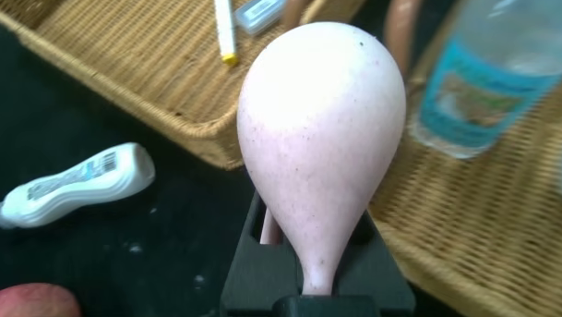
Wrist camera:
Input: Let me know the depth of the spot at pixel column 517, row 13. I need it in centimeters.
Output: Approximately 13.0 centimeters.
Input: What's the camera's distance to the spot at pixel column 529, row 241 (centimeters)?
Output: Approximately 20.6 centimeters.
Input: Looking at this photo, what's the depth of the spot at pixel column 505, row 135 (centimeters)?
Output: Approximately 24.0 centimeters.
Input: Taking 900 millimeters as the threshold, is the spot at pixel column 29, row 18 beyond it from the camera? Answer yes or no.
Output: No.
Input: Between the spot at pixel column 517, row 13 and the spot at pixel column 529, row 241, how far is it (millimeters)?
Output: Approximately 158 millimeters.
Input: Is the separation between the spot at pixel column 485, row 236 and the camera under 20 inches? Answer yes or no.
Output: Yes.
